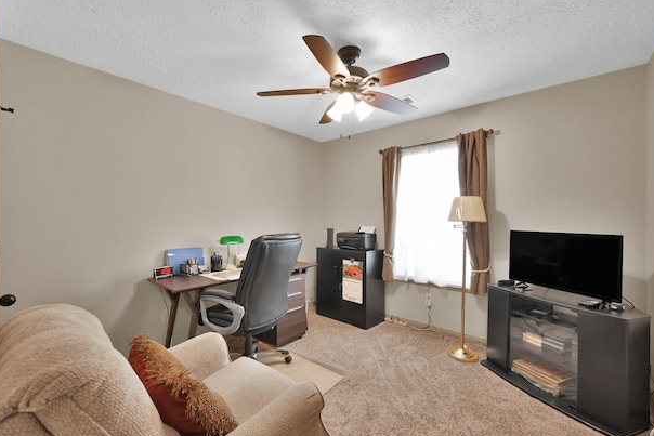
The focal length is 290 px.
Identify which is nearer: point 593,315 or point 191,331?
point 593,315

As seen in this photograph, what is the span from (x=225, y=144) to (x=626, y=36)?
3.35 m

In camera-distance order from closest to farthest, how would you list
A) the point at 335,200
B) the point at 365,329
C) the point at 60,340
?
the point at 60,340 → the point at 365,329 → the point at 335,200

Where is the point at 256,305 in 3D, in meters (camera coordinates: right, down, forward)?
(-0.54, 0.66, 2.20)

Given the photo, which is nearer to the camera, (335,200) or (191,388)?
(191,388)

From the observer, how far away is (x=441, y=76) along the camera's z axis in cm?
247

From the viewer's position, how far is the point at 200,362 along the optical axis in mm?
1600

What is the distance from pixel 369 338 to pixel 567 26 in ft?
9.77

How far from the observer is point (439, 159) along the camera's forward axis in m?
3.26

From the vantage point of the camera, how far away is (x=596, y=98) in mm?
2449

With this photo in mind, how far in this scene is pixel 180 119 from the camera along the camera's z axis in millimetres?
2869

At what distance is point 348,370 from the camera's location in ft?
8.14

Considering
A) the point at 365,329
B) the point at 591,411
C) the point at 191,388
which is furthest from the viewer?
the point at 365,329

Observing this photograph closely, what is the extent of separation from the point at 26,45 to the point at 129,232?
1470 millimetres

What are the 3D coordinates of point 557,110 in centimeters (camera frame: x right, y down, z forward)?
(202, -94, 262)

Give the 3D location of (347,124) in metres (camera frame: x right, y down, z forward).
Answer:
(0.25, -1.16, 3.68)

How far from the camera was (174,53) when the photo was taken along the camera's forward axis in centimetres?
213

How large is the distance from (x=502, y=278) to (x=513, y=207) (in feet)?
2.31

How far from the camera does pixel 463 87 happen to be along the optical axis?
2.66m

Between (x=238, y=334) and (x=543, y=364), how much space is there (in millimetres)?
2310

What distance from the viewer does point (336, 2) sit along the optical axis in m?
1.63

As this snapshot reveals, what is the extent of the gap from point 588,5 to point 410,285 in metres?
2.76

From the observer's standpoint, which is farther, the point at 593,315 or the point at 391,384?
the point at 391,384
